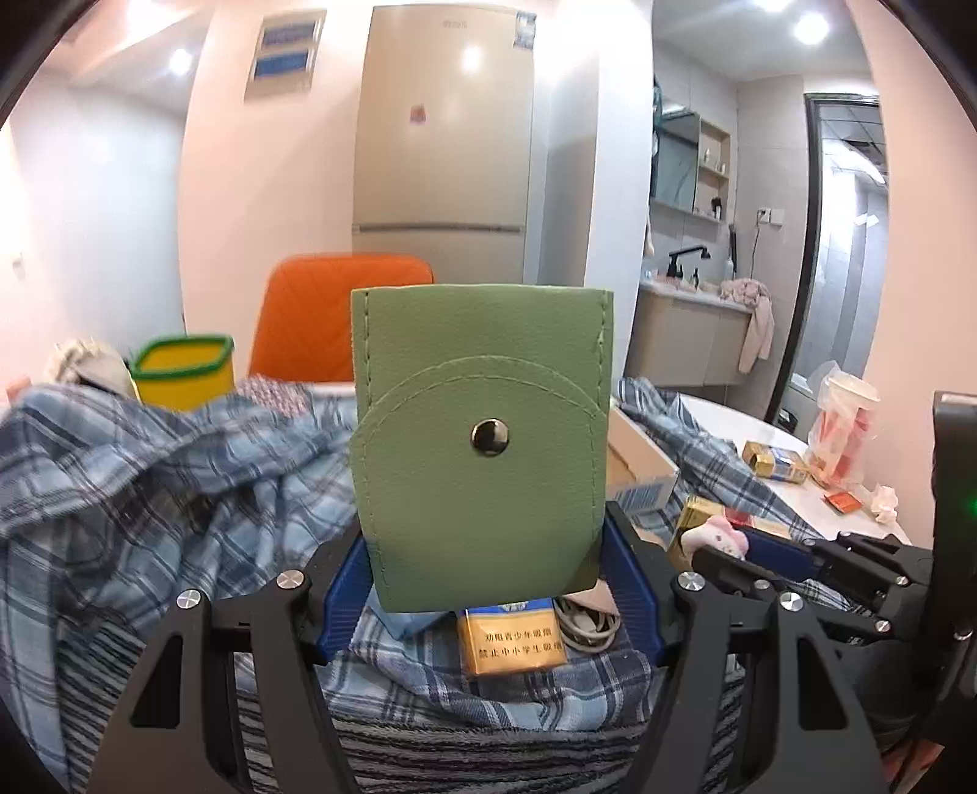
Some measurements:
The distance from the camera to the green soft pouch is 97 millimetres.
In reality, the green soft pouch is 68 millimetres wide.
